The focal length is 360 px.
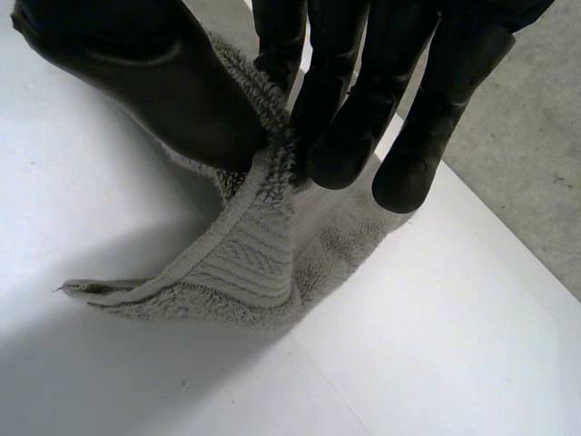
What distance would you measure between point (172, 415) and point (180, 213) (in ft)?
0.361

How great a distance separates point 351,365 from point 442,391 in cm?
8.7

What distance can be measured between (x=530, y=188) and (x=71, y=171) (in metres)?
0.656

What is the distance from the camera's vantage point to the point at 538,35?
0.527m

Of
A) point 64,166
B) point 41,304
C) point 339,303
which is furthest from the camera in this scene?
point 339,303

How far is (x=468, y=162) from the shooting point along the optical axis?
629mm

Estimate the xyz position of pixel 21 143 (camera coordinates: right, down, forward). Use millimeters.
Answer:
(-140, -38, 187)

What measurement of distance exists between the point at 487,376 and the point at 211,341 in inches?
9.90

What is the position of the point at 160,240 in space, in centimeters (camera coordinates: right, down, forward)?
(-7.0, 1.4, 19.8)

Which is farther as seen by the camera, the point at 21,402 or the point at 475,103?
the point at 475,103

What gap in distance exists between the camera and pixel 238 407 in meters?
0.166

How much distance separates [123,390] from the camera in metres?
0.143

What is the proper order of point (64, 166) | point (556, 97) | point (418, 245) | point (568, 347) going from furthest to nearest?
point (556, 97) → point (568, 347) → point (418, 245) → point (64, 166)

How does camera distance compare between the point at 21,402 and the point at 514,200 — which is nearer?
the point at 21,402

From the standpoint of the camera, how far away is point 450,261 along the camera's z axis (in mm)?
393

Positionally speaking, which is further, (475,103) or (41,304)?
(475,103)

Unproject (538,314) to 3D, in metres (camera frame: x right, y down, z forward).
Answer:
(0.322, 0.128, 0.454)

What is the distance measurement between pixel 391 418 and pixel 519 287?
1.161ft

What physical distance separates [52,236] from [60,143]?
0.204 ft

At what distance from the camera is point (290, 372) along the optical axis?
0.194 meters

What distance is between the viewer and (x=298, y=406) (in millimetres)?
185

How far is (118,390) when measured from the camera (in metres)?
0.142

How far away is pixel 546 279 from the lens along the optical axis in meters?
0.567
